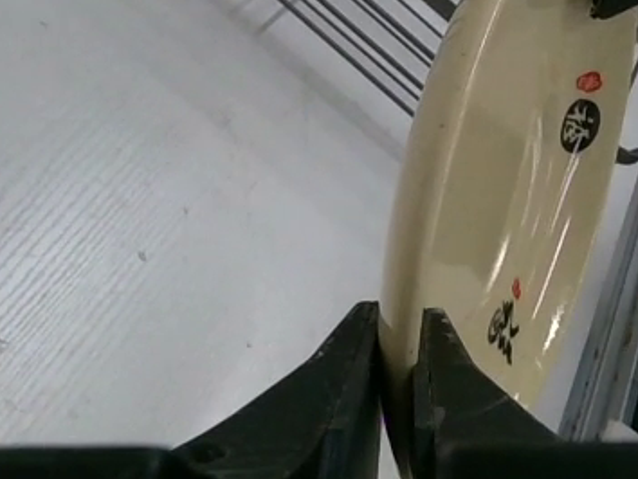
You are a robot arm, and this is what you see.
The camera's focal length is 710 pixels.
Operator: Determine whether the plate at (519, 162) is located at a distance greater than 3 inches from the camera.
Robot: Yep.
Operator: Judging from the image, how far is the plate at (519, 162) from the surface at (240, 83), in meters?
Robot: 0.236 meters.
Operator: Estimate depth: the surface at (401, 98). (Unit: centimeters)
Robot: 44.9 centimeters.
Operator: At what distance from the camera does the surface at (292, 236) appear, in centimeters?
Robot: 37.5 centimeters.
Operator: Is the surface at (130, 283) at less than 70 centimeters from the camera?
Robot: Yep.
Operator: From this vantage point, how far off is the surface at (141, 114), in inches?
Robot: 14.6 inches.
